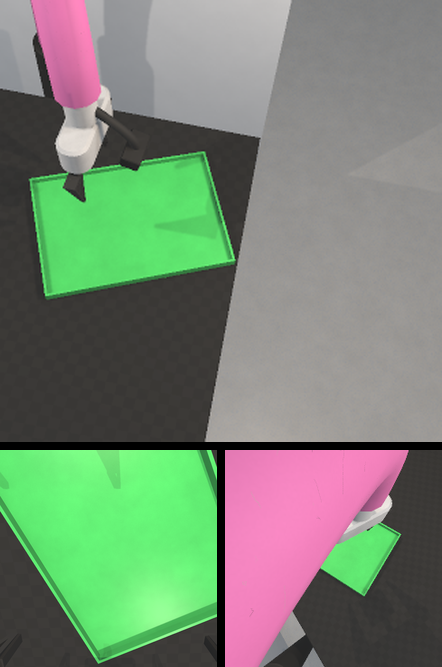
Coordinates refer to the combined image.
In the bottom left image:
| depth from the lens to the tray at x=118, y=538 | 197 millimeters |
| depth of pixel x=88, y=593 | 216 millimeters |
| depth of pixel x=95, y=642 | 235 millimeters |
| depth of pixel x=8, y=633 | 240 millimeters |
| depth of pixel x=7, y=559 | 212 millimeters |
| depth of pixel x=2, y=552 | 209 millimeters |
